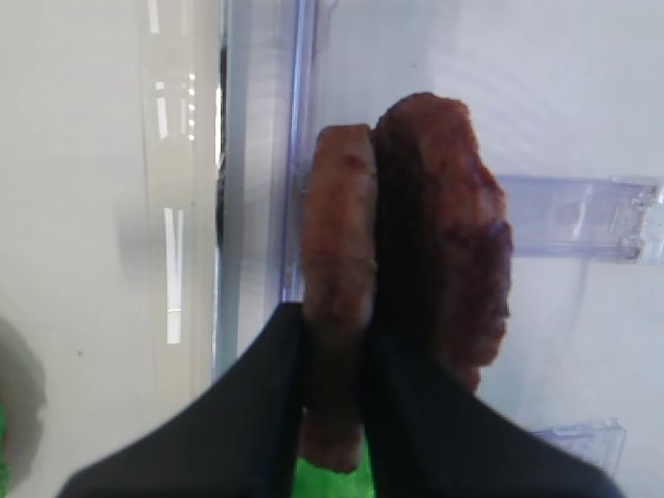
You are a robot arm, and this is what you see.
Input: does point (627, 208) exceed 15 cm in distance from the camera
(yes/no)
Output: yes
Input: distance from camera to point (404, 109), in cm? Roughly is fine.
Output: 14 cm
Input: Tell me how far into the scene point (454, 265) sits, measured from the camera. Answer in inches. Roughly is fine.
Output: 4 in
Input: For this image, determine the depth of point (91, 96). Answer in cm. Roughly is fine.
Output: 16 cm
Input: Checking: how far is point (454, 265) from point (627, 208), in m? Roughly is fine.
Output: 0.16 m
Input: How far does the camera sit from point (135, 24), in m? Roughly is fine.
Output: 0.16 m
